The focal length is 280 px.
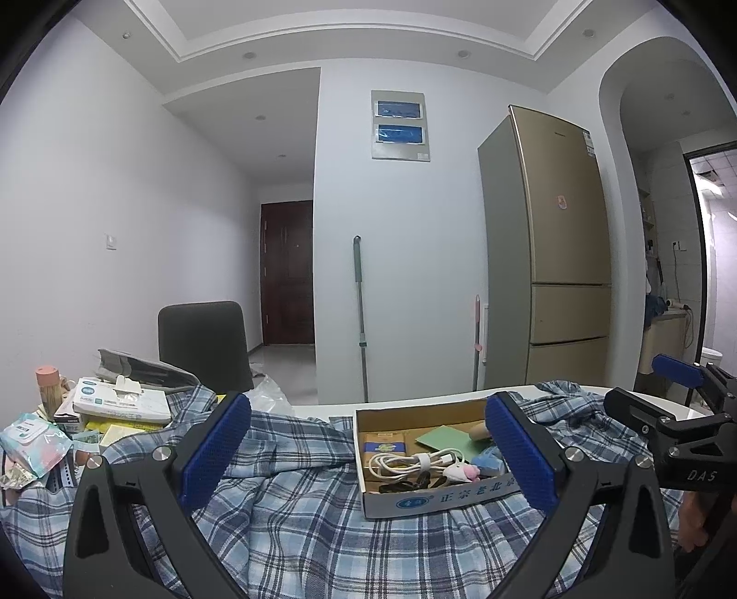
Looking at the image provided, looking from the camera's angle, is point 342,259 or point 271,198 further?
point 271,198

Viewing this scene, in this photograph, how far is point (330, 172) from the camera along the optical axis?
1402 mm

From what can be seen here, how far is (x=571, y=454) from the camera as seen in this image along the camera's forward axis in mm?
62

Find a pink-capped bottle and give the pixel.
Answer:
[50,392]

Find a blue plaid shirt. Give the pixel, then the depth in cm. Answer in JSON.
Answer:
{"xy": [300, 521], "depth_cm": 20.7}

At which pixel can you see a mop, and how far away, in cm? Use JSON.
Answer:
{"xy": [359, 314], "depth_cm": 146.7}

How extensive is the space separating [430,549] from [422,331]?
1.34 m

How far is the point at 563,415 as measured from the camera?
35.6cm

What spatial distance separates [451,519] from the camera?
219mm

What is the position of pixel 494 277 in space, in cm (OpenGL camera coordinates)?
(66.6, 18.0, -139.0)

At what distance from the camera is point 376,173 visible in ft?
4.63

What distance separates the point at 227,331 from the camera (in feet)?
3.18

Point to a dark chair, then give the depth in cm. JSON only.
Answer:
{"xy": [203, 346], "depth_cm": 90.1}

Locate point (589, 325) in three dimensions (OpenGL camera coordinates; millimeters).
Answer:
(1019, -64, -1008)

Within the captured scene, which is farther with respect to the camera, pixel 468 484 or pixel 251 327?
pixel 251 327

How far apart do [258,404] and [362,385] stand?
1.16 meters

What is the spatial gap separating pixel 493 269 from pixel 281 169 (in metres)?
3.15

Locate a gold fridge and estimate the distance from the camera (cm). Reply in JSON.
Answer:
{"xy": [558, 258], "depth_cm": 97.5}

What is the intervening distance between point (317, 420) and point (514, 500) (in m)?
0.30

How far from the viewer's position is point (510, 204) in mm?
1130

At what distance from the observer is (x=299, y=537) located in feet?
0.60

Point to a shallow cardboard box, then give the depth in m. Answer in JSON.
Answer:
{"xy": [433, 496], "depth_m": 0.224}

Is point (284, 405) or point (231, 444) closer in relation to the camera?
point (231, 444)
